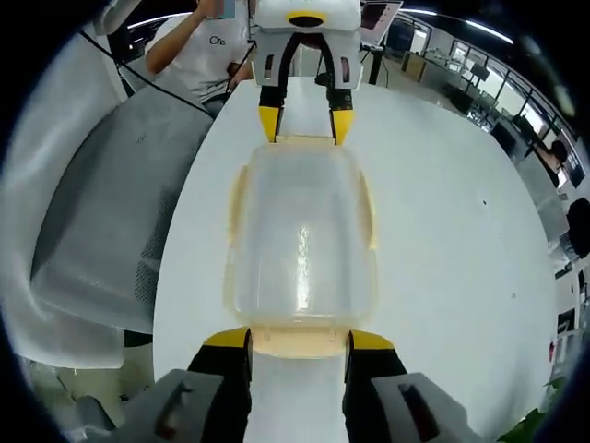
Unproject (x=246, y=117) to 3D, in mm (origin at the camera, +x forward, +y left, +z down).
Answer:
(347, 105, -250)

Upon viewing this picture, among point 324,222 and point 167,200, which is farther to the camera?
point 167,200

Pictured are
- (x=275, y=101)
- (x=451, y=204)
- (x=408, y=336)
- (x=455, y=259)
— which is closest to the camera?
(x=275, y=101)

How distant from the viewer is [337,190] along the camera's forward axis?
228 mm

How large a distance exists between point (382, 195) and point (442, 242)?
0.12m

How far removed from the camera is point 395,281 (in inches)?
8.11

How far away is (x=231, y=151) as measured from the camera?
11.65 inches

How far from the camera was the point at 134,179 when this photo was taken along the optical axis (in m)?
0.20

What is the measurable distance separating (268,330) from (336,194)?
17.3 cm

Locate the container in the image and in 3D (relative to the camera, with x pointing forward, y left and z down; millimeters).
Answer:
(300, 231), at (205, -4, -5)

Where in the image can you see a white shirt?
(198, 55)

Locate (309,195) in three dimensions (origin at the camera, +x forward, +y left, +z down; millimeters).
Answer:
(225, -15, -48)

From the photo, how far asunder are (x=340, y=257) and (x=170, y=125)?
35.9cm

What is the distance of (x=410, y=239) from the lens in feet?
0.75

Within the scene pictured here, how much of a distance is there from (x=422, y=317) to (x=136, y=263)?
378mm

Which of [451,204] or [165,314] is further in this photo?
[451,204]

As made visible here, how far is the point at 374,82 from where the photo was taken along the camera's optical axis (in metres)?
0.63

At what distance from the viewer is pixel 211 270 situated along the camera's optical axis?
20.9cm

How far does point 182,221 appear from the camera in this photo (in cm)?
23.7

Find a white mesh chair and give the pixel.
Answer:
[101,203]
